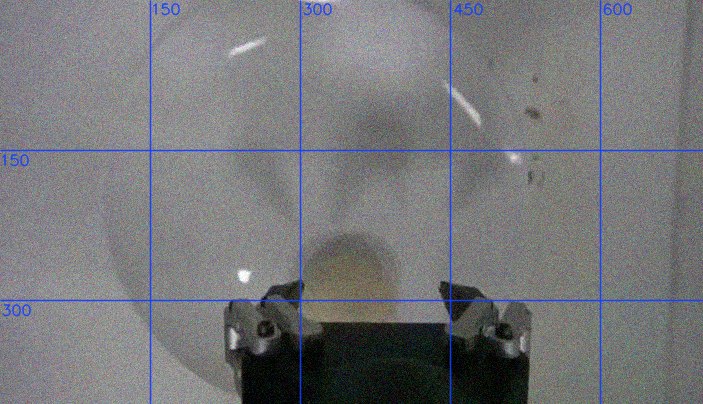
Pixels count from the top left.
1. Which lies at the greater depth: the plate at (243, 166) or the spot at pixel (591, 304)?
The spot at pixel (591, 304)
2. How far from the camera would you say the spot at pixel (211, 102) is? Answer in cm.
27.1 cm
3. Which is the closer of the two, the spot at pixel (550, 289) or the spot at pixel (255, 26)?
The spot at pixel (255, 26)
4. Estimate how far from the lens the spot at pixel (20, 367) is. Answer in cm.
26.3 cm
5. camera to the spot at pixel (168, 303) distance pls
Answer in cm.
27.2 cm
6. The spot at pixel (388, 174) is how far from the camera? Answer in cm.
29.4 cm
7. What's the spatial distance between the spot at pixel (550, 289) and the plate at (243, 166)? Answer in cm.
28.5 cm
